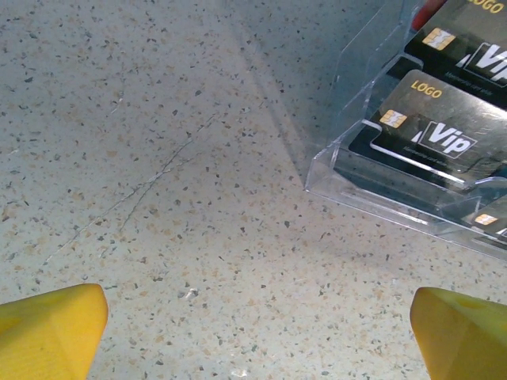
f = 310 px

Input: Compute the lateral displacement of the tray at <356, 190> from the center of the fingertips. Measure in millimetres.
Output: Right by 65 mm
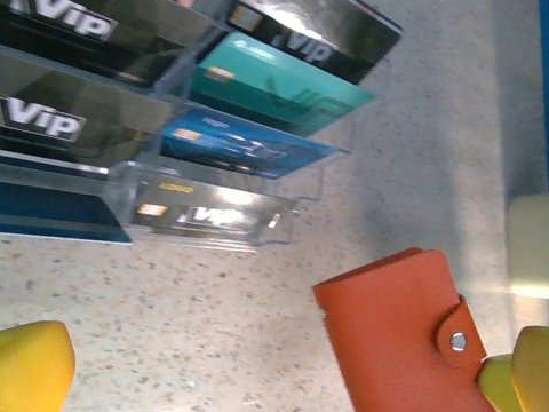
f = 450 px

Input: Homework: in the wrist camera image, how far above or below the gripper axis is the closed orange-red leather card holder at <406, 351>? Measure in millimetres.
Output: Down by 115 mm
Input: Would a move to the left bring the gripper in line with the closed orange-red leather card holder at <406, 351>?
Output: Nope
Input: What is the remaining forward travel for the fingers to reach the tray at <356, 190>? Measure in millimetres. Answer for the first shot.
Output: 116 mm
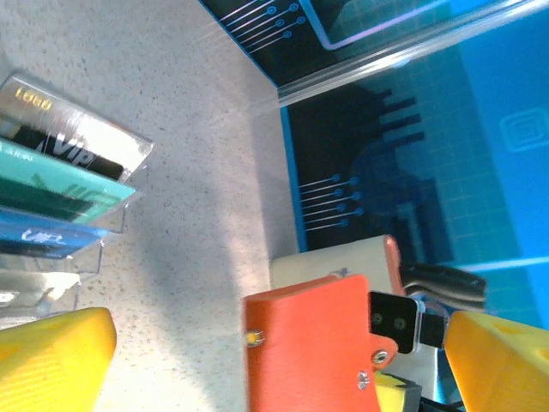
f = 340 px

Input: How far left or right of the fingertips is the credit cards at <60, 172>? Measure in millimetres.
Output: Left by 123 mm
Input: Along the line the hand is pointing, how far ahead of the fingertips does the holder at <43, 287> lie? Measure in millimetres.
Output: 100 mm
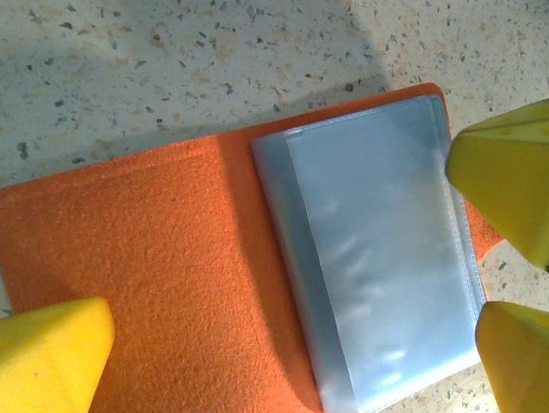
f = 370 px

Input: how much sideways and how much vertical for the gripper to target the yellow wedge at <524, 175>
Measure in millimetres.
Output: Right by 59 mm; up by 32 mm
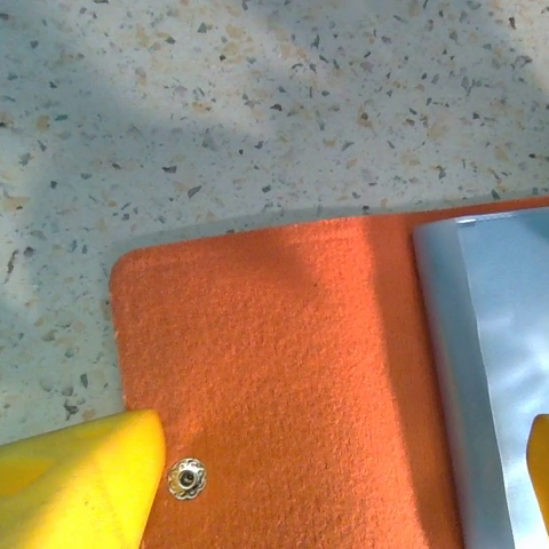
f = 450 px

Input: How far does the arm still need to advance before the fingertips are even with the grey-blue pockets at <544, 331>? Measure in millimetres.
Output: 32 mm
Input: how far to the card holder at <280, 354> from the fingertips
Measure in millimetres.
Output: 24 mm
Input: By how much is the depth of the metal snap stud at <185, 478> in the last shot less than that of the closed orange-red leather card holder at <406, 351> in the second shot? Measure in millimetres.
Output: 141 mm
